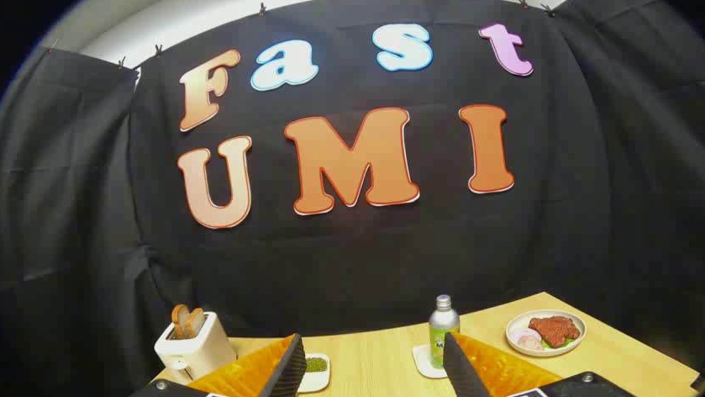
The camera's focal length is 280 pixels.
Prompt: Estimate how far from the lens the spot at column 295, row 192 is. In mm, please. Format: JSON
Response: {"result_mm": 739}

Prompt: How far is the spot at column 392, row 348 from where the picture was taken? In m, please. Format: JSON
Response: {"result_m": 0.525}

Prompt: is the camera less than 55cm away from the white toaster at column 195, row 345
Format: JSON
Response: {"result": true}

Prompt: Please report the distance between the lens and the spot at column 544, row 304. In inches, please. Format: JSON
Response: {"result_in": 21.0}

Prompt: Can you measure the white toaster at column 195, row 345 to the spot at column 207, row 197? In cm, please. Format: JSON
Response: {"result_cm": 53.0}

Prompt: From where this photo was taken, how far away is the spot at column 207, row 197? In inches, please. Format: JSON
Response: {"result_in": 30.1}

